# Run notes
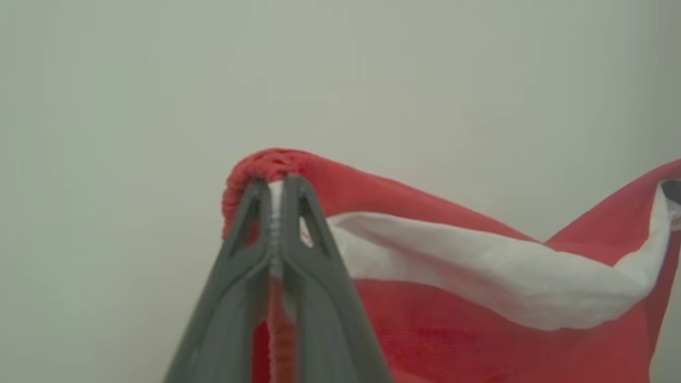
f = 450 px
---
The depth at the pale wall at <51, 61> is 24 centimeters.
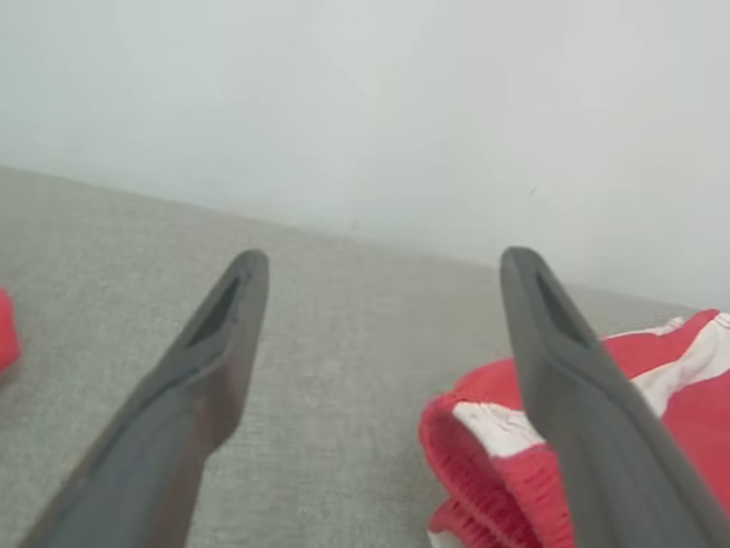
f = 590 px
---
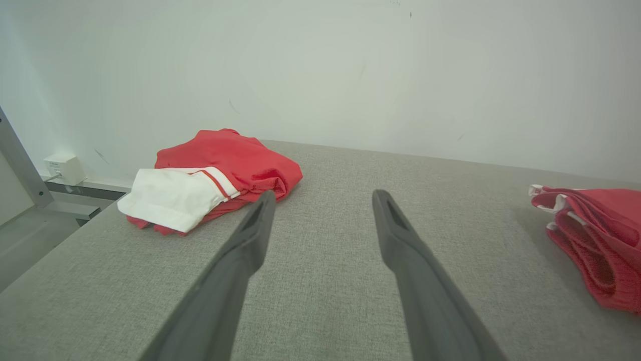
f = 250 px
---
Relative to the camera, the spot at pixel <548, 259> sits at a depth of 24 centimeters.
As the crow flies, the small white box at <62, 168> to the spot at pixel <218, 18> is 70 centimeters.
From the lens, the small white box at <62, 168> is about 73 centimeters away.
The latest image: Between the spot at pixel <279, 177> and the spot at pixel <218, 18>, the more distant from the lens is the spot at pixel <218, 18>.
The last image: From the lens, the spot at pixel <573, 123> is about 56 centimeters away.
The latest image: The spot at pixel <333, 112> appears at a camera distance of 61 centimeters.
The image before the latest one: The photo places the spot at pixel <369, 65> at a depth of 51 centimeters.
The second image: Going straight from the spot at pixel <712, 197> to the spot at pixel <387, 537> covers 56 centimeters.
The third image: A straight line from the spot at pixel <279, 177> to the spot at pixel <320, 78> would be 39 centimeters long.
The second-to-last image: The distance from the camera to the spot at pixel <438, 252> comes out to 61 centimeters.
